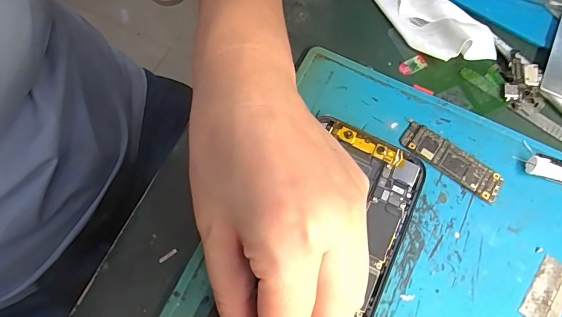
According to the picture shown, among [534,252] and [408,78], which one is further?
[408,78]

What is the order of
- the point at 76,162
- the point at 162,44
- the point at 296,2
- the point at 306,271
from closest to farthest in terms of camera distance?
the point at 306,271, the point at 296,2, the point at 76,162, the point at 162,44

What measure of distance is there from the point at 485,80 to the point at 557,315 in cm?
14.6

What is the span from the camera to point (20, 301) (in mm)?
370

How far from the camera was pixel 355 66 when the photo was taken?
9.69 inches

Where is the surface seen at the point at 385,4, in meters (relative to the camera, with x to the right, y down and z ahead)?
(0.077, -0.114, 0.267)

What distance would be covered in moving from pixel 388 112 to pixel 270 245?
0.143 m

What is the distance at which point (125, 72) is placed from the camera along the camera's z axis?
17.55 inches

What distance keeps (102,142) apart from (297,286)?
0.911ft

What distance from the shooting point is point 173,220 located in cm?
20.7

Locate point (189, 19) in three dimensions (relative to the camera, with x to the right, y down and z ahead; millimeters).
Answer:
(-290, -443, 1162)

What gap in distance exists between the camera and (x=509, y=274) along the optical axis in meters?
0.203

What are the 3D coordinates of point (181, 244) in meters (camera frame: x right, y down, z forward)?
(-0.055, 0.048, 0.205)

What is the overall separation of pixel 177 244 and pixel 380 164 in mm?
125

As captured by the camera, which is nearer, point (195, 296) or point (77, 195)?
point (195, 296)

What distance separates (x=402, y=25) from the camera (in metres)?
0.258

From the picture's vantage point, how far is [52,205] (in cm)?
30.8

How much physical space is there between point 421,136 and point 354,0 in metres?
0.116

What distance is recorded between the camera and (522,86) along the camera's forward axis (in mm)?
237

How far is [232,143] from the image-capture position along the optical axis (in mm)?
145

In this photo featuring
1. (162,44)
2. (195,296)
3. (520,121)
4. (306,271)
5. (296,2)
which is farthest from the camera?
(162,44)

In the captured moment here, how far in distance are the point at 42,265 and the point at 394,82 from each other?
1.135ft

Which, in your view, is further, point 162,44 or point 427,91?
point 162,44
